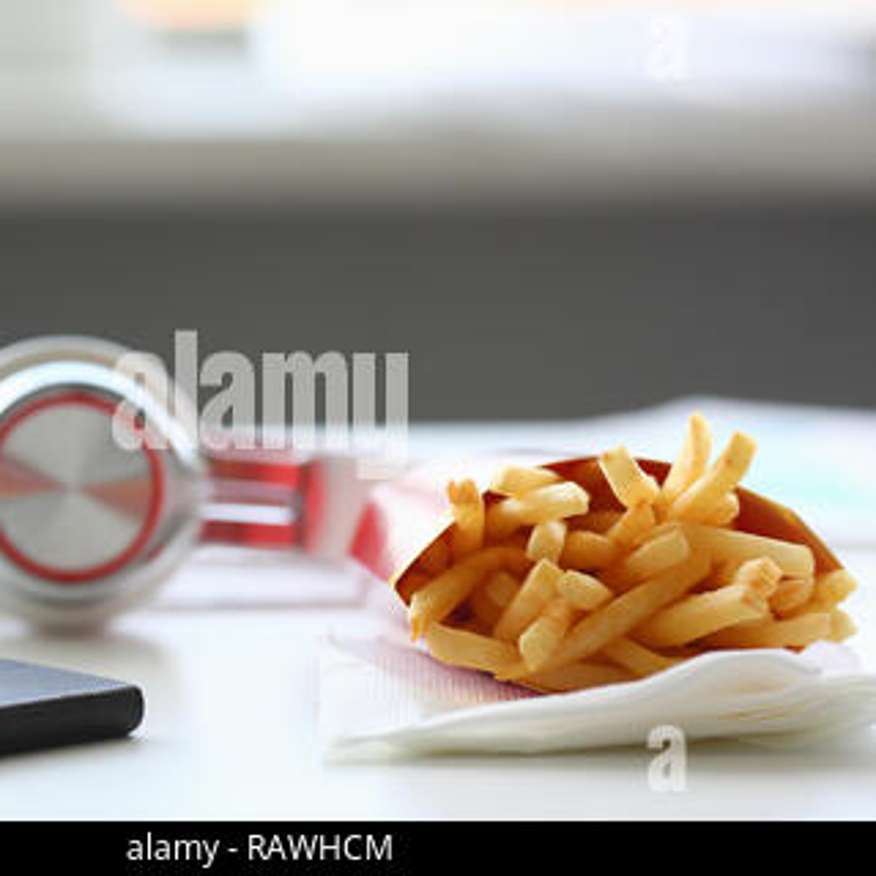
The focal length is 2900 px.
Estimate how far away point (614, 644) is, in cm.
62.3
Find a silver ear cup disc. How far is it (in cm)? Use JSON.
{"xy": [61, 483], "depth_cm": 75.6}
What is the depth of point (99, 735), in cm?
62.8
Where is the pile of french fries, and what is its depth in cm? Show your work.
Location: (617, 573)
Edge pixels: (398, 584), (847, 573)
Size in pixels = √((847 − 398)² + (584 − 573)²) = 449 px
Real size ≈ 9.7 cm
Depth = focal length × real size / size in pixels = 2900 × 9.7 / 449 = 62.7 cm
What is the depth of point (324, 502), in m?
0.834
